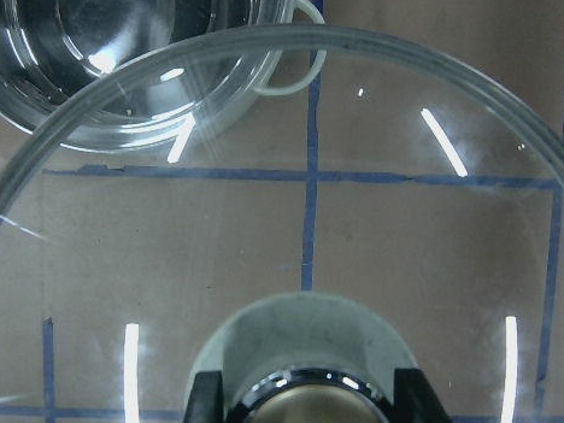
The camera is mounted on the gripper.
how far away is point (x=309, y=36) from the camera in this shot 19.9 cm
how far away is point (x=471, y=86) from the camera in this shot 20.5 cm
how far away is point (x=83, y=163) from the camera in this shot 51.1 cm
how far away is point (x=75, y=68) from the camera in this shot 45.8 cm
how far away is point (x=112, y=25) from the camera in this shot 45.9 cm
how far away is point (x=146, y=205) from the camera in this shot 51.9 cm
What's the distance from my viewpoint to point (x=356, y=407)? 14.0 cm
